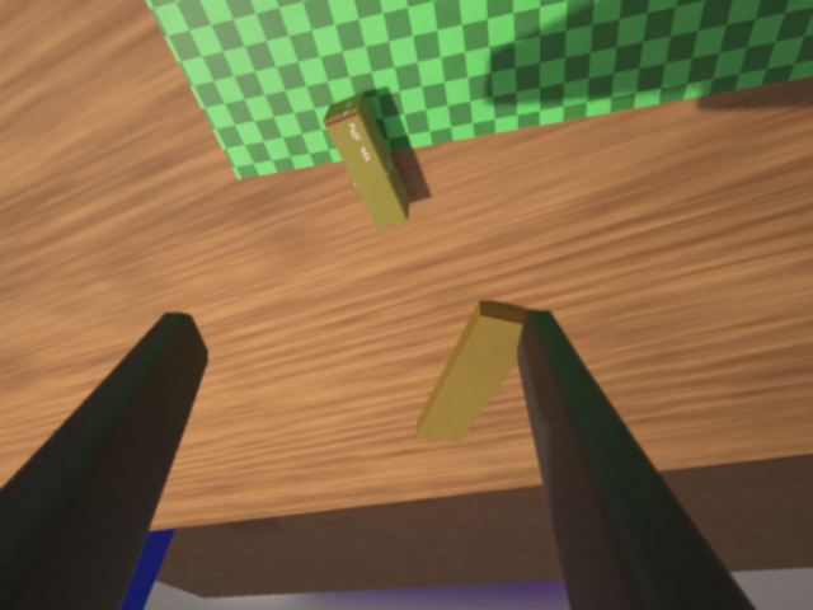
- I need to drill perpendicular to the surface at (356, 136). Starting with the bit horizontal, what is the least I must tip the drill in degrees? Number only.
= 90
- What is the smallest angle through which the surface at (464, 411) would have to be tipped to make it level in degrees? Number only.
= 0
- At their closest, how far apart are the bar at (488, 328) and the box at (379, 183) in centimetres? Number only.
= 7.4
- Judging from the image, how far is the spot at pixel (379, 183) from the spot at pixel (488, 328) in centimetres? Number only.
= 10.7
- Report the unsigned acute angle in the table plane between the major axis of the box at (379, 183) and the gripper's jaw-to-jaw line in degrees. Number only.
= 69
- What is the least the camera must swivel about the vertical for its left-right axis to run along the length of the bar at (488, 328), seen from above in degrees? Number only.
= 76
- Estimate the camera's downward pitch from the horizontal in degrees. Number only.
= 45
